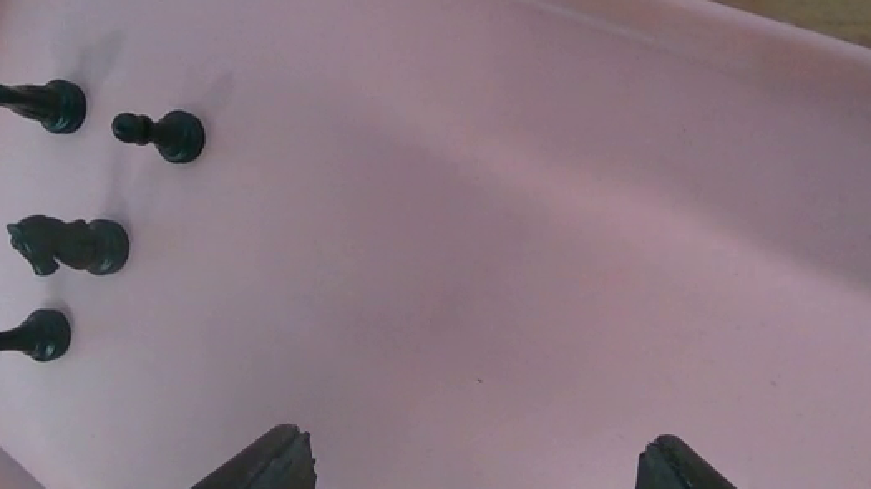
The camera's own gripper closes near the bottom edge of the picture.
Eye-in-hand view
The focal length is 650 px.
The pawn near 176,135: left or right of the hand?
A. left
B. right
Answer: A.
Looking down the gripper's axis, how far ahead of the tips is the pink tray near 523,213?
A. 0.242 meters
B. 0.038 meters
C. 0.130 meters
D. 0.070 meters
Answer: D.
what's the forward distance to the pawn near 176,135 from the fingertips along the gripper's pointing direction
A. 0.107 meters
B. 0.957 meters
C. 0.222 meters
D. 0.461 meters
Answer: A.
